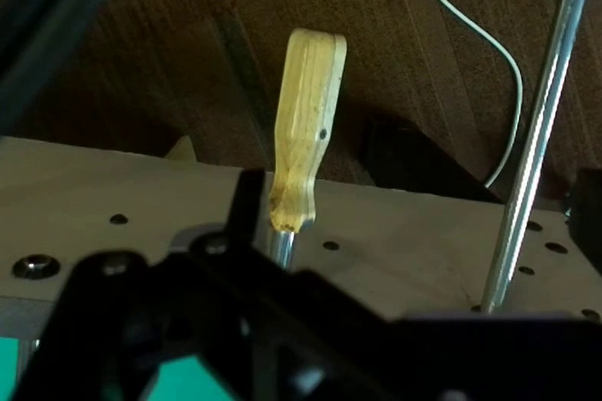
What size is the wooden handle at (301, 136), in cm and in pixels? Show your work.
Actual size ≈ 12.4 cm
Edge pixels: (286, 231), (319, 32)
Size in the image = √((319 − 286)² + (231 − 32)²) = 202 px
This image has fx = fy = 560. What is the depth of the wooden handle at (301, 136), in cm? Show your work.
Depth = focal length × actual size ÷ size in the image = 560 × 12.4 ÷ 202 = 34.4 cm
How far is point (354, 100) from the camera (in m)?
1.232
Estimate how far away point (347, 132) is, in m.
1.248
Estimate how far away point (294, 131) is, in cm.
33.8
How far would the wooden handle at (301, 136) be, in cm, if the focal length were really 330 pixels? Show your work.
Depth = focal length × actual size ÷ size in the image = 330 × 12.4 ÷ 202 = 20.3 cm
